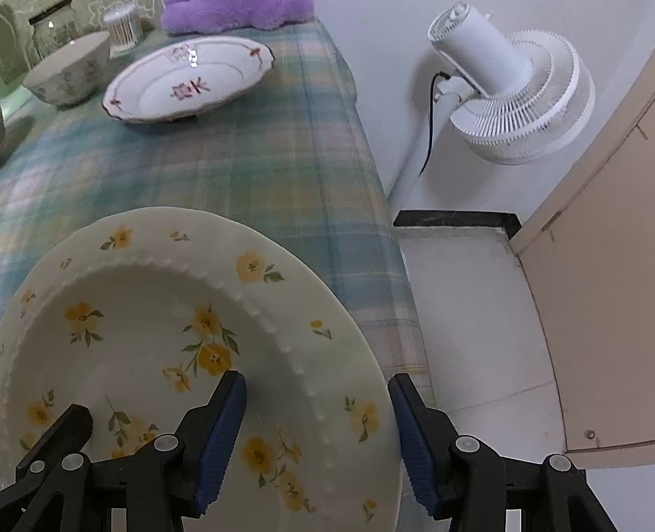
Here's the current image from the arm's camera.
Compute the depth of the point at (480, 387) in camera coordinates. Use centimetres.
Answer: about 88.8 cm
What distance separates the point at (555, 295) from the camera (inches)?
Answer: about 36.8 in
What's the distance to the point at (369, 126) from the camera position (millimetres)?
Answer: about 709 mm
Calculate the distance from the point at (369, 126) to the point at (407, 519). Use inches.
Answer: about 29.0 in
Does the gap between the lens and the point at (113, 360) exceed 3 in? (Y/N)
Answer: Y
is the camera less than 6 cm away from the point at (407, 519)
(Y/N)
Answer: N
